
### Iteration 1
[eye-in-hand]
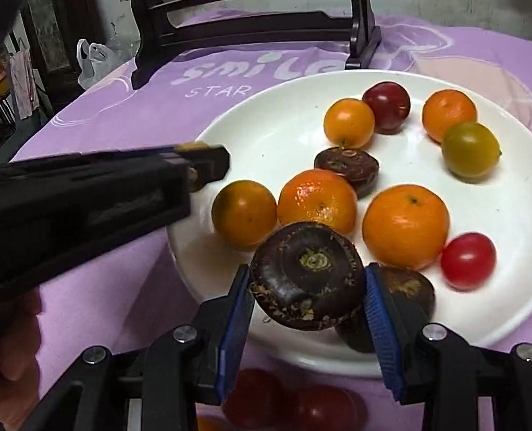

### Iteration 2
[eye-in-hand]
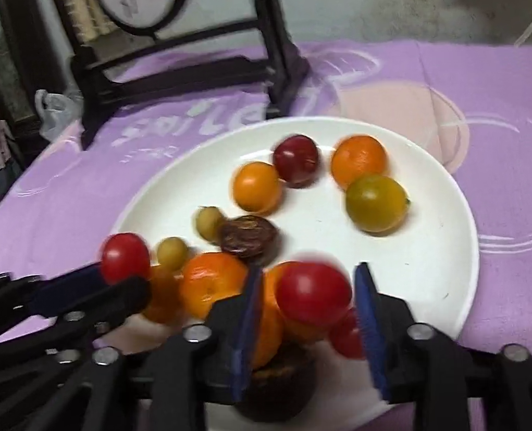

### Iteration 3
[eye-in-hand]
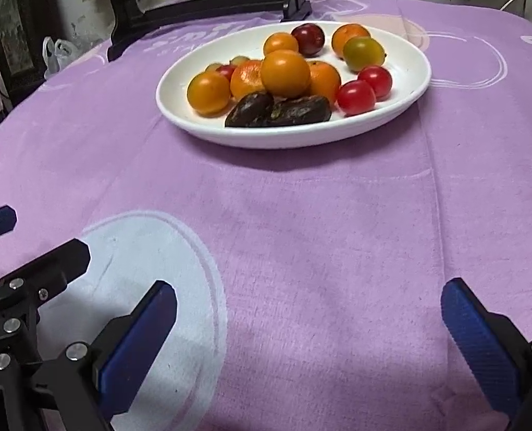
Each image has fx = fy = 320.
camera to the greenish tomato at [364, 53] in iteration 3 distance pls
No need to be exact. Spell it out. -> Twenty-six centimetres
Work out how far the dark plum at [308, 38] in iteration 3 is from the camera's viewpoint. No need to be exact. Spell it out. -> Thirty-one centimetres
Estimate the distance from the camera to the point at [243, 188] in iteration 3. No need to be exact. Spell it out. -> Twenty-one centimetres
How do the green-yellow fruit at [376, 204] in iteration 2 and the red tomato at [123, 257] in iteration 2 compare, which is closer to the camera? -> The red tomato
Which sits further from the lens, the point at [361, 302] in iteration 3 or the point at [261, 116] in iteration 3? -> The point at [261, 116] in iteration 3
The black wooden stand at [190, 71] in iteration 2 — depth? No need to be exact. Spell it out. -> Thirty-nine centimetres
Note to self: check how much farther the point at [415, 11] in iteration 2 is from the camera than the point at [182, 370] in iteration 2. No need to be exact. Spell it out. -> Sixty-four centimetres
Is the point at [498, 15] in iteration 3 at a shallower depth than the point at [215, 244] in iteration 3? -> Nope
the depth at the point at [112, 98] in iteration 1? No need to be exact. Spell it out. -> Forty-three centimetres
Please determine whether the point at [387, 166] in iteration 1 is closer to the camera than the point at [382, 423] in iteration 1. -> Nope
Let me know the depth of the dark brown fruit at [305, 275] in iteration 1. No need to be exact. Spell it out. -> Eleven centimetres
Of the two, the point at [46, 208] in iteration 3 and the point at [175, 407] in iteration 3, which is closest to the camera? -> The point at [175, 407] in iteration 3
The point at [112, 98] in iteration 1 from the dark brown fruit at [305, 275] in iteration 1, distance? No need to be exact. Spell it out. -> Forty-five centimetres
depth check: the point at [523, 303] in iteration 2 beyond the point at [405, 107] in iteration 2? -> Nope
